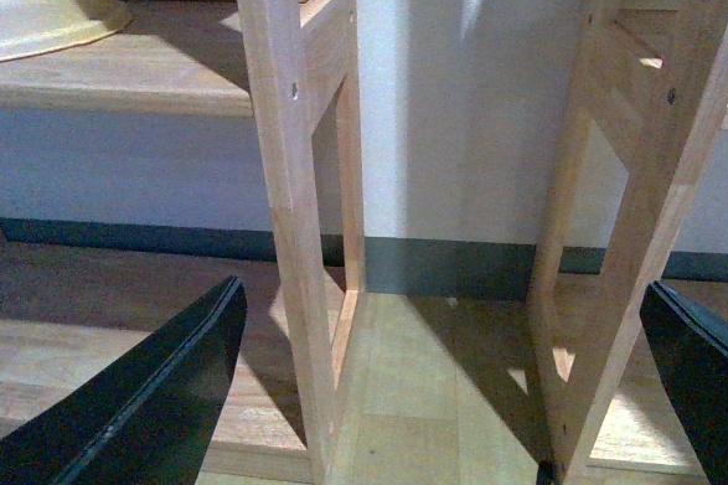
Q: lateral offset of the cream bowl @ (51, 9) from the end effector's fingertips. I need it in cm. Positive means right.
-27.9

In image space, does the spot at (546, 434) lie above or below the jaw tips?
below

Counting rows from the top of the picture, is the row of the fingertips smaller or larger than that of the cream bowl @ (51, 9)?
larger

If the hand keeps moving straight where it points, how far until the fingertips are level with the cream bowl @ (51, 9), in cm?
32.8

